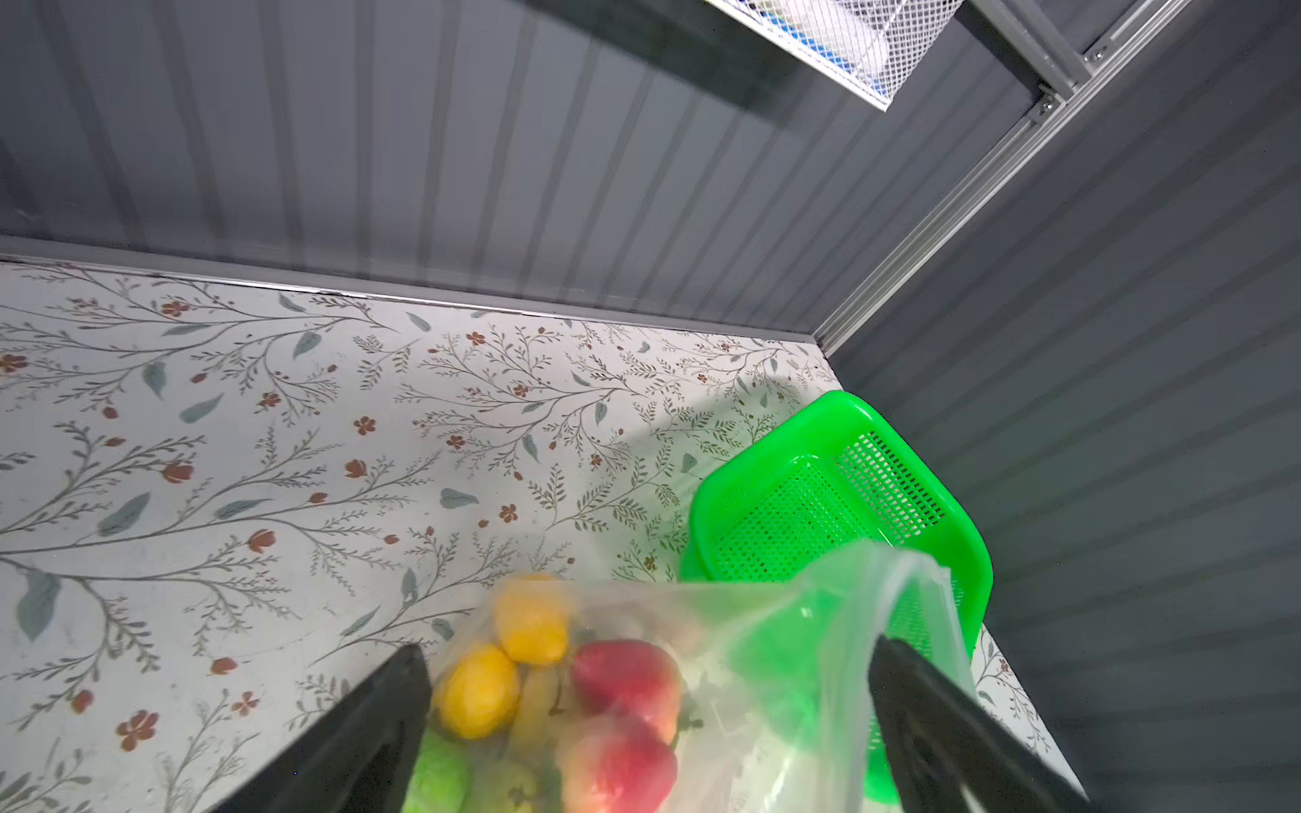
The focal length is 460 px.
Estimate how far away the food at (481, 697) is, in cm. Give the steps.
Actual size: about 4.5 cm
Edges: (452, 668), (506, 722)
Size in the image = sqrt((506 - 452)^2 + (722 - 668)^2) = 76 px
Depth = focal length * actual size / size in the image = 460 * 4.5 / 76 = 27.2 cm
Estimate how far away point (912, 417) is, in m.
0.767
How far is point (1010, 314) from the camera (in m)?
0.648
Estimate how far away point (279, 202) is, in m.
0.418
